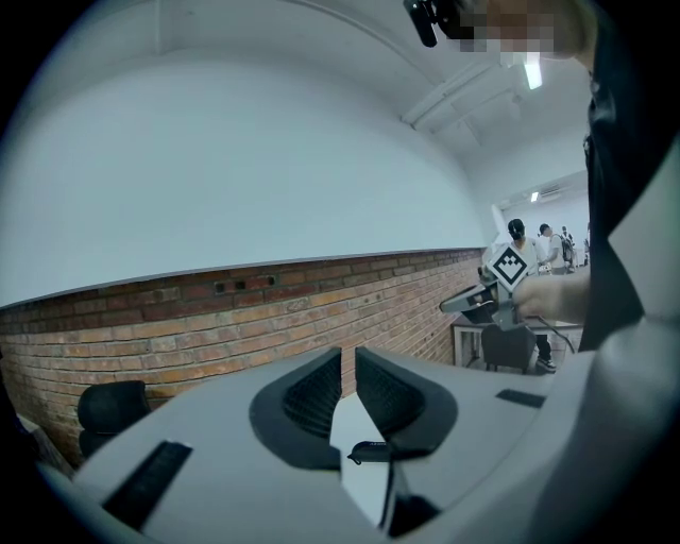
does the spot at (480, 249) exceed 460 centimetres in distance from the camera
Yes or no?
No
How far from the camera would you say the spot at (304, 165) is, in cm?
59 centimetres
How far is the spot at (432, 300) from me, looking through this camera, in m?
1.16 metres
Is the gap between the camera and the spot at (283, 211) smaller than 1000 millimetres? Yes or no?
Yes
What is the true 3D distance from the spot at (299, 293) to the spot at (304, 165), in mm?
545 millimetres
